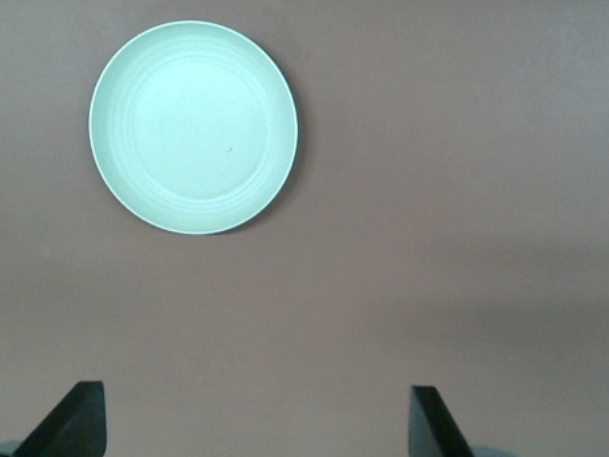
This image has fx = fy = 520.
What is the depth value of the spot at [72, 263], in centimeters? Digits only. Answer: 60.9
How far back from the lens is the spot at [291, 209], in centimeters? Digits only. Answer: 58.1
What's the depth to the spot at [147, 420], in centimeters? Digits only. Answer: 64.4
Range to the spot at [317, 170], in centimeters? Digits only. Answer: 57.1
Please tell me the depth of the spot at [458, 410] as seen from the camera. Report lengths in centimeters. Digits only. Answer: 61.7
